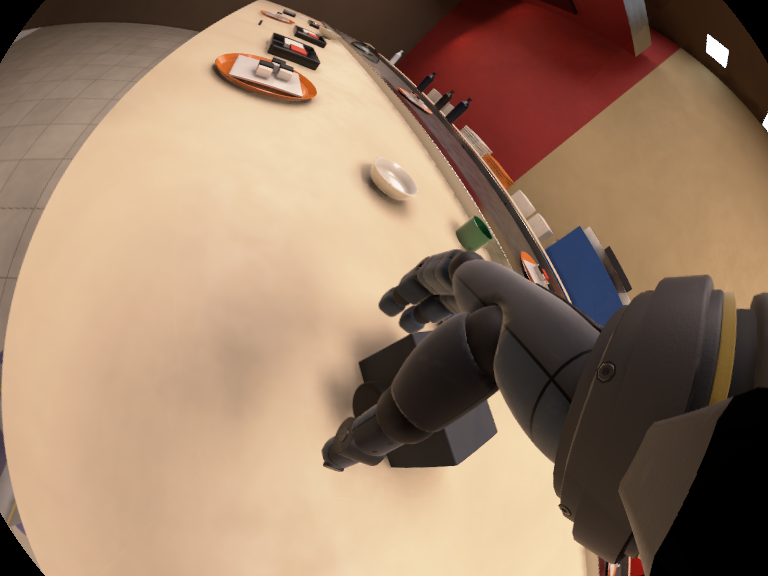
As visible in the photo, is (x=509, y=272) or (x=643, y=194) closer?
(x=509, y=272)

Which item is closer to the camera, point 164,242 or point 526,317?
point 526,317

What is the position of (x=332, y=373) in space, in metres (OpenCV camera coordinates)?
(-0.047, 0.077, 0.232)

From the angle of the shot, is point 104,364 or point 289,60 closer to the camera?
point 104,364

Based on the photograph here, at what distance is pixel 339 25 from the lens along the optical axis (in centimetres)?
289.7

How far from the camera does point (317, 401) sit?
0.209m

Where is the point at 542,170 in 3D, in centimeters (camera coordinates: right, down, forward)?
(148.5, -110.1, 204.3)

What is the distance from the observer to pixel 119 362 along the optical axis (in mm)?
119

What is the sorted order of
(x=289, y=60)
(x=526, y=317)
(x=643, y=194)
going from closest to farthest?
1. (x=526, y=317)
2. (x=289, y=60)
3. (x=643, y=194)

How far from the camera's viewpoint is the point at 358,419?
0.096 m

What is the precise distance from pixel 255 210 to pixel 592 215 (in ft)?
7.999

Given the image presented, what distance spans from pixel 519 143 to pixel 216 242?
2.874 m

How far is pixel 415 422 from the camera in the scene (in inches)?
2.98

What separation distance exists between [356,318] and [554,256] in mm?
1512

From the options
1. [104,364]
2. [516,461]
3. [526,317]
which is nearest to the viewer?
[526,317]

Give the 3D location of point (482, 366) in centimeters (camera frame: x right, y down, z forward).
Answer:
(2.6, 2.1, 6.7)

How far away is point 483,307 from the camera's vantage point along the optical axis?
2.99 inches

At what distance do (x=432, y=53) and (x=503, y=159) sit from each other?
2500mm

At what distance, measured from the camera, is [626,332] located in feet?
0.110

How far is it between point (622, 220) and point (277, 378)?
8.137 feet

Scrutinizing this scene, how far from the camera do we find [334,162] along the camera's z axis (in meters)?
0.414

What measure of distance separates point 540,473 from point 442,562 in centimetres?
28.3

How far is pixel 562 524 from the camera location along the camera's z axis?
30.9 cm
